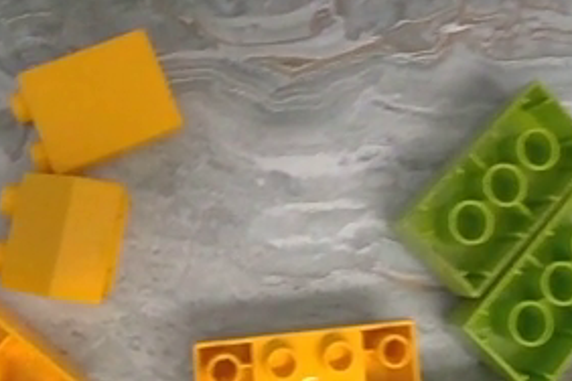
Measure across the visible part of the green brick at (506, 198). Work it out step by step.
Actual span ≈ 3.1 cm
Edges: (463, 157), (536, 227)
Span in pixels = √((536 - 463)² + (227 - 157)²) = 101 px
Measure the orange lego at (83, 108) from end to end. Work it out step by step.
Actual span ≈ 3.8 cm
Edges: (36, 127), (164, 76)
Span in pixels = √((164 - 36)² + (127 - 76)²) = 138 px
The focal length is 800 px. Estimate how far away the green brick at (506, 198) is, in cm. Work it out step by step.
Depth = focal length × actual span / span in pixels = 800 × 3.1 / 101 = 24.6 cm
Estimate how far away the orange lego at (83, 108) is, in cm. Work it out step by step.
Depth = focal length × actual span / span in pixels = 800 × 3.8 / 138 = 22.0 cm
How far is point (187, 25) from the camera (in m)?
0.255
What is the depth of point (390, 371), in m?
0.233
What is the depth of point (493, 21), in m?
0.279
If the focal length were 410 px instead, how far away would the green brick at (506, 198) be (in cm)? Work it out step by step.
Depth = focal length × actual span / span in pixels = 410 × 3.1 / 101 = 12.6 cm
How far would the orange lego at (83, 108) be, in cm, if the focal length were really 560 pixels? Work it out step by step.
Depth = focal length × actual span / span in pixels = 560 × 3.8 / 138 = 15.4 cm
